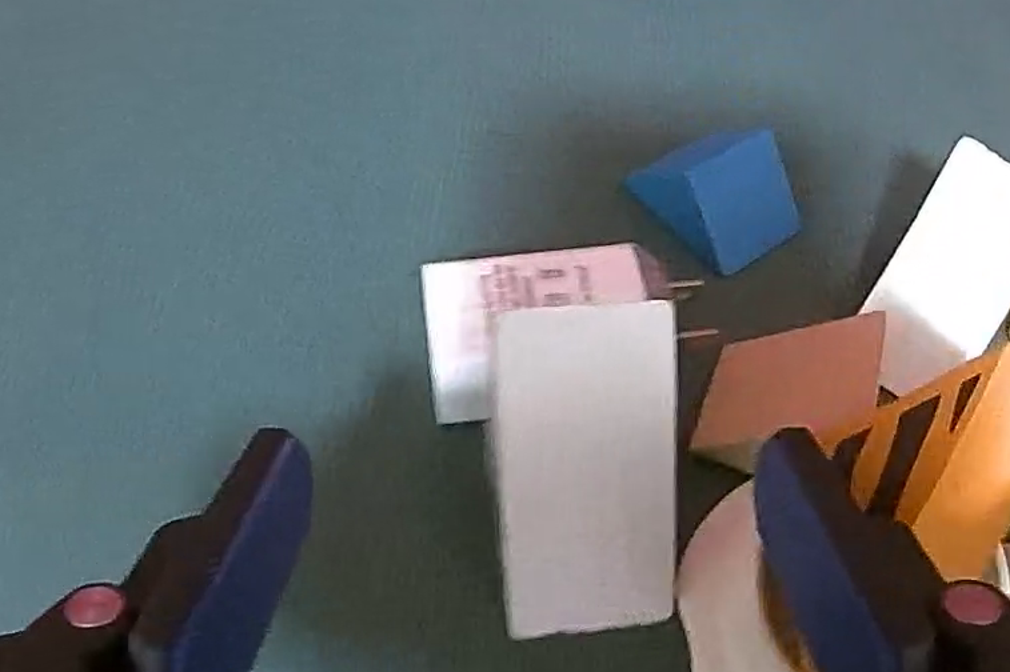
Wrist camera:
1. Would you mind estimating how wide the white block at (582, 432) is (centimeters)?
approx. 3.0 centimeters
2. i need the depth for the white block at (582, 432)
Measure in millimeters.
approx. 127 millimeters
